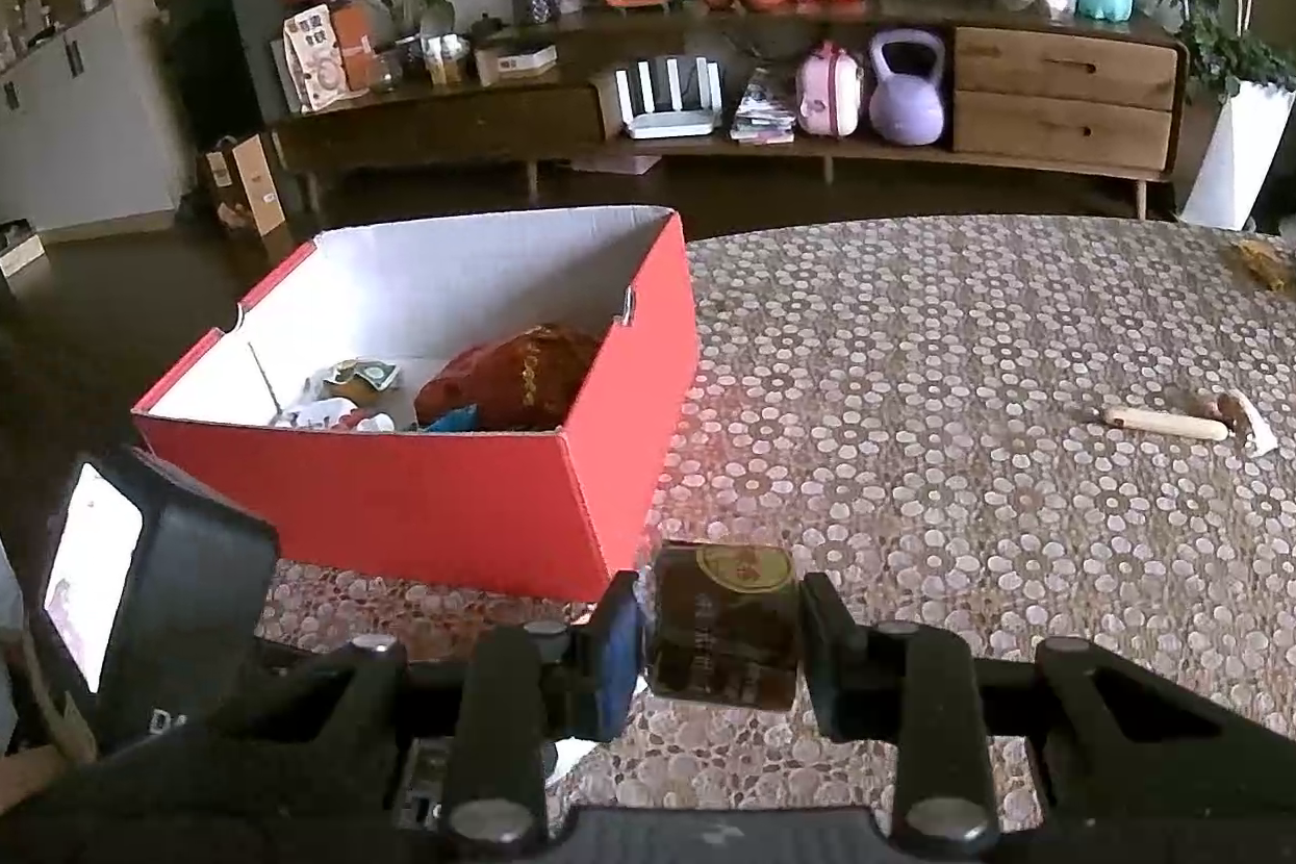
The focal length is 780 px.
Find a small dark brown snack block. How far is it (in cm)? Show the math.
Pixel: (725, 612)
Opposite edges: (721, 705), (729, 544)
Size in pixels = √((729 - 721)² + (705 - 544)²) = 161 px
Actual size ≈ 2.8 cm
Depth = focal length × actual size / size in pixels = 780 × 2.8 / 161 = 13.6 cm
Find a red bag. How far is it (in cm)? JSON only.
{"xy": [511, 378], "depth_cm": 43.0}
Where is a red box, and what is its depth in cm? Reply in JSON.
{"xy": [417, 487], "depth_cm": 32.6}
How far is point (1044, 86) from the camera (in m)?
1.480
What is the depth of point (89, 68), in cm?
211.4
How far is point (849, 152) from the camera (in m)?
1.725
